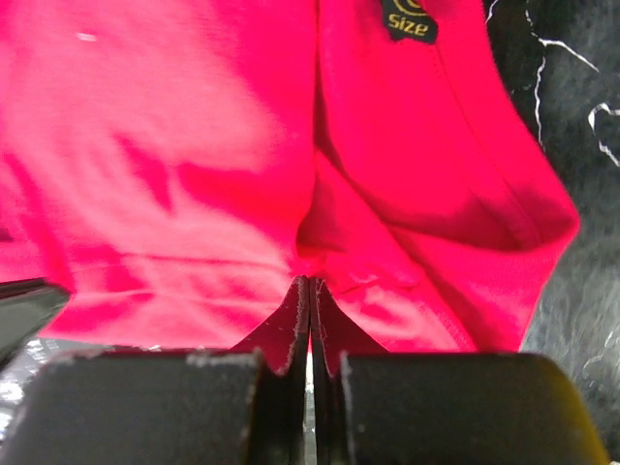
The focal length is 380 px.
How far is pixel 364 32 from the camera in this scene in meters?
0.107

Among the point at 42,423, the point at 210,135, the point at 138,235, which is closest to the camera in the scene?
the point at 42,423

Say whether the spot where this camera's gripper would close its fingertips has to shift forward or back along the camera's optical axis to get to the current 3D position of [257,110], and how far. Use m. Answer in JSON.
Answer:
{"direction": "back", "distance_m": 0.023}

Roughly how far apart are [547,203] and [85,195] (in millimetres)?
192

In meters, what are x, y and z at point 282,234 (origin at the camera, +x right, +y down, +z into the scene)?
(-0.012, -0.001, 0.151)

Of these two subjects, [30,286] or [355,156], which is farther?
[30,286]

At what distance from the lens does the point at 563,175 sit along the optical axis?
118mm

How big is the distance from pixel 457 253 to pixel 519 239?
2.0 cm

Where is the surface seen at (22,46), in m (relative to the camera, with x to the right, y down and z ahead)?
(-0.109, -0.071, 0.140)

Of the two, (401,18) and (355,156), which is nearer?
(401,18)

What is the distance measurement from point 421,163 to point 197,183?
0.086m

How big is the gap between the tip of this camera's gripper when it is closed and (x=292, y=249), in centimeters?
1.6

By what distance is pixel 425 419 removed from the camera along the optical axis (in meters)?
0.031

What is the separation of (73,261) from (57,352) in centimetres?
17.6

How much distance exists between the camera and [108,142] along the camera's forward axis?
0.512ft

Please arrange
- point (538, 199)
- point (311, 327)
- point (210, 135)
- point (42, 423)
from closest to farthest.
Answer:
point (42, 423) < point (311, 327) < point (538, 199) < point (210, 135)

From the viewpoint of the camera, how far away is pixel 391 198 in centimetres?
13.3

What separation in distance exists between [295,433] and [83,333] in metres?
0.251

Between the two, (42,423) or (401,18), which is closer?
(42,423)

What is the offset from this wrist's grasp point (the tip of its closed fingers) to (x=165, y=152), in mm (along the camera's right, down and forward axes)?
(-57, -53, 1)

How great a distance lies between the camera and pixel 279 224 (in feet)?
0.489

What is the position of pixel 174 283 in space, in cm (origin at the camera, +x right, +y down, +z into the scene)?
(-7.2, 2.4, 19.5)

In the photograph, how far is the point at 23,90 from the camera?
0.152 metres

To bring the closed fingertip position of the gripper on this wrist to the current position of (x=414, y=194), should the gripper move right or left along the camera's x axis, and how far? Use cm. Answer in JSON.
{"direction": "right", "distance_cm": 3.6}

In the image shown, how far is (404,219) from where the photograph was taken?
13.6 centimetres

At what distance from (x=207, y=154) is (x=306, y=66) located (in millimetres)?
52

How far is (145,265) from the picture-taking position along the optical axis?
19.6 centimetres
